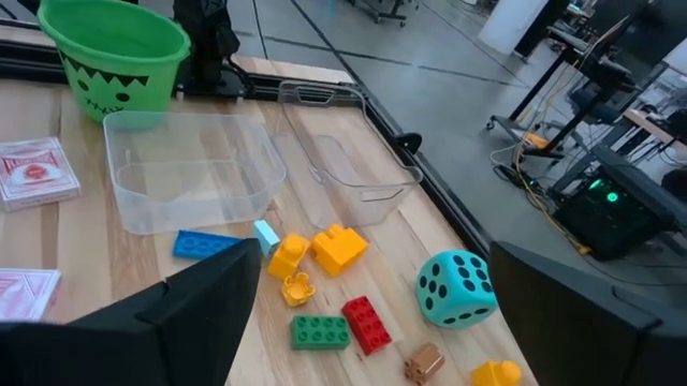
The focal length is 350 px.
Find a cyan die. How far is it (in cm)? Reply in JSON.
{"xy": [456, 288], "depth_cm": 44.4}
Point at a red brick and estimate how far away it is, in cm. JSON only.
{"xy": [365, 324], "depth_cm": 42.3}
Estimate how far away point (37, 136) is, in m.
0.454
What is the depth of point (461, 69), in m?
5.035
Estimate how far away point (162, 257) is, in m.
0.404
